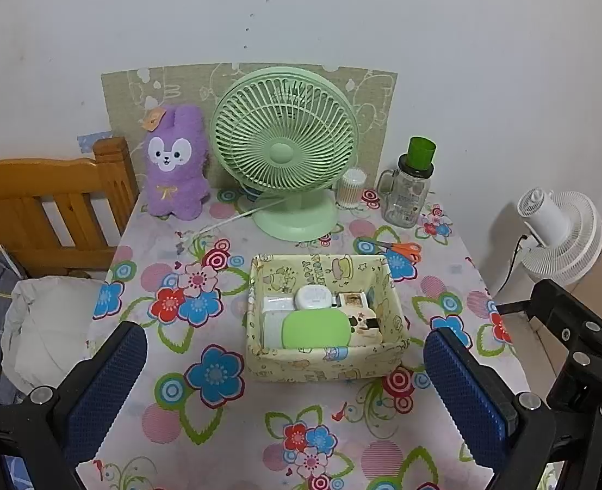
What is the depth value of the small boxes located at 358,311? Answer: 49.2 cm
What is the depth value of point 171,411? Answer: 38.9 cm
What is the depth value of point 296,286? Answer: 51.1 cm
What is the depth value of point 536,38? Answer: 52.2 cm
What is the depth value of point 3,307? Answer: 60.6 cm
